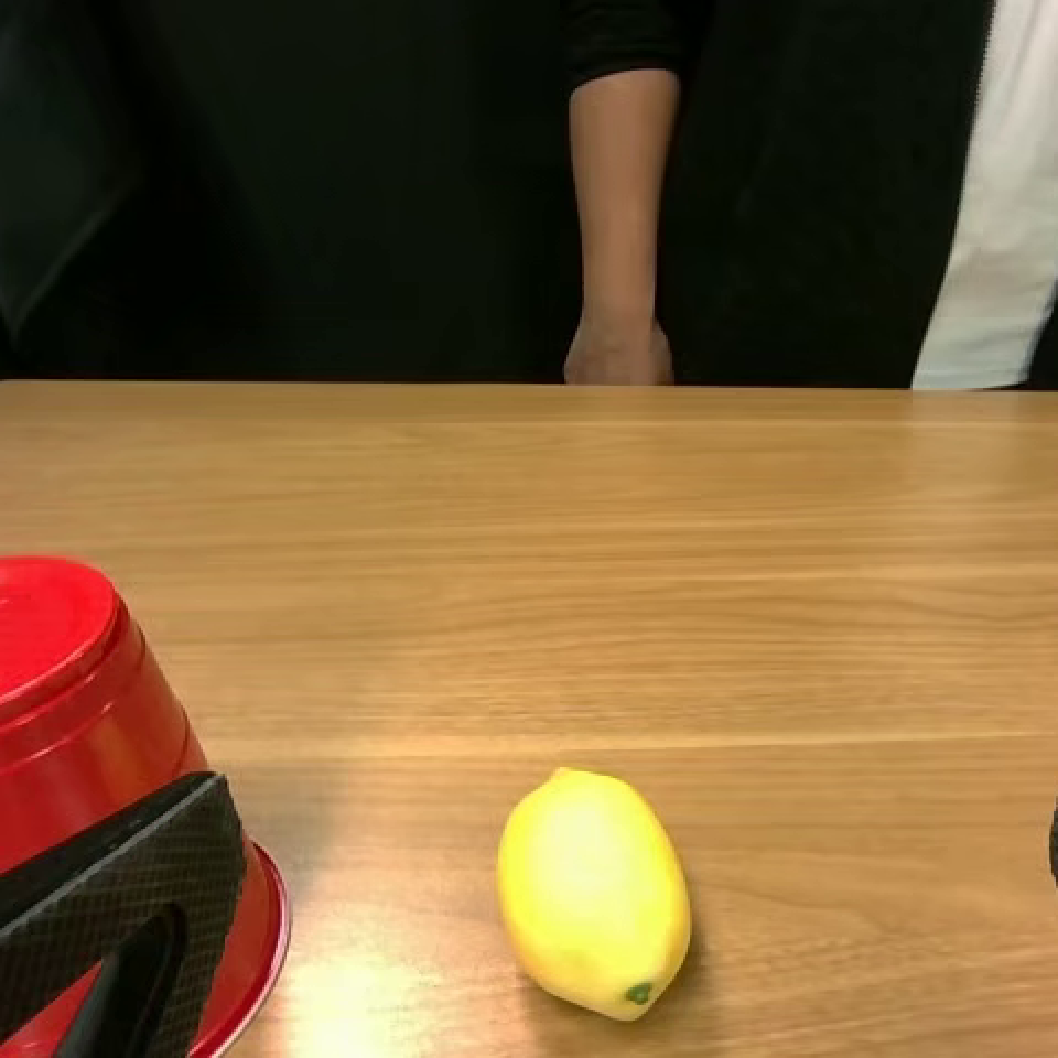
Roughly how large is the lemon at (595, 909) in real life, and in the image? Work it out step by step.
Real size ≈ 5.8 cm
Edges: (595, 774), (595, 1010)
Size in pixels = 1010 - 774 = 236 px
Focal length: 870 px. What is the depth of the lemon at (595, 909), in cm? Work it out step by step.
Depth = focal length × real size / size in pixels = 870 × 5.8 / 236 = 21.4 cm
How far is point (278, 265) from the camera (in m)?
0.636
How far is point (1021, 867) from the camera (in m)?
0.272
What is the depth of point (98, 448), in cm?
50.2
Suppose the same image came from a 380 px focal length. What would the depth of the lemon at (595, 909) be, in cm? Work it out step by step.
Depth = focal length × real size / size in pixels = 380 × 5.8 / 236 = 9.3 cm
